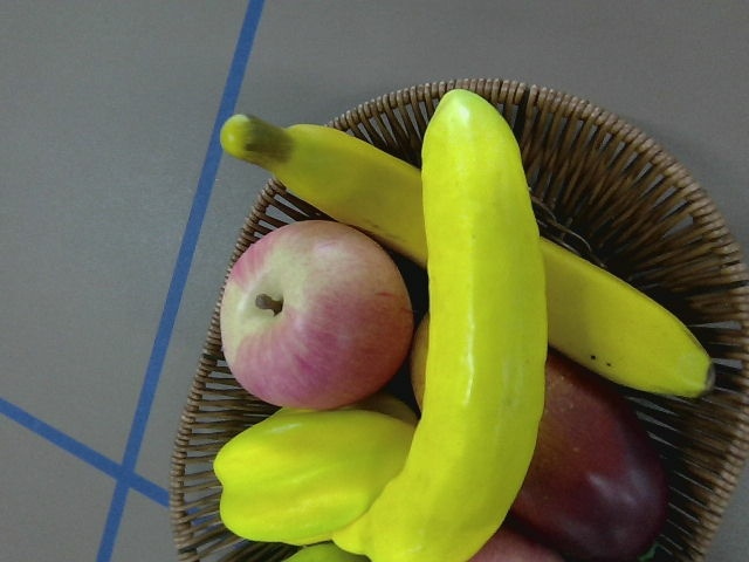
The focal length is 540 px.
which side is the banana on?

Right.

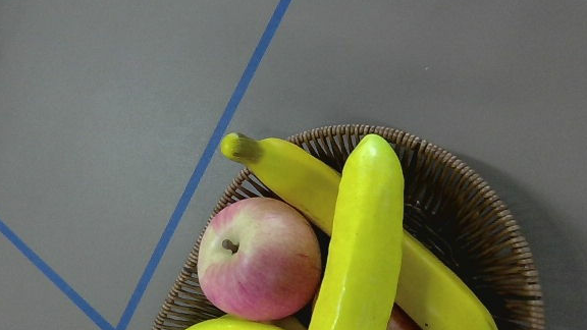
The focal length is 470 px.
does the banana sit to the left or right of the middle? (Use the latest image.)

Right.

